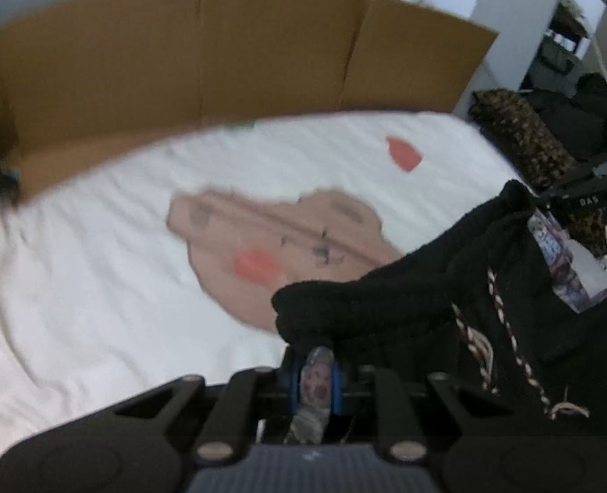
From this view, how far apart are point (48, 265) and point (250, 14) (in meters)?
0.369

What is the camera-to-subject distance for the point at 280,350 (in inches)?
9.02

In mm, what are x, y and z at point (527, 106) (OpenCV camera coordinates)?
(456, -302, 510)

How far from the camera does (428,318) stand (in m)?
0.182

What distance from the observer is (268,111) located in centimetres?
46.0

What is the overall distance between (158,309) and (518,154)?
551mm

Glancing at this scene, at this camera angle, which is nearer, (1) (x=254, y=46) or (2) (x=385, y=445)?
(2) (x=385, y=445)

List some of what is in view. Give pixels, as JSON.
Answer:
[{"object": "braided drawstring", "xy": [515, 345]}, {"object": "black garment", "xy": [515, 319]}]

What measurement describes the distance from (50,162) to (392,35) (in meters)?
0.515

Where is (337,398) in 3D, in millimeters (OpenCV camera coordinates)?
(10, 47, 93)

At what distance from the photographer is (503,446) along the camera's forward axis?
0.051 meters

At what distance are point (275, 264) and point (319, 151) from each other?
0.608ft

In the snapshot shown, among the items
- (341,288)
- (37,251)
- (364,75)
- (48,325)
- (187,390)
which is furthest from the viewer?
(364,75)

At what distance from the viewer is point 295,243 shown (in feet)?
0.949

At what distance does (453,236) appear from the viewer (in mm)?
250

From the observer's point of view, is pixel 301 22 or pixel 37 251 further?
pixel 301 22

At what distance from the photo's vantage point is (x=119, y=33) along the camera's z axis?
0.976 ft

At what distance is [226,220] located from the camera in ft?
0.959
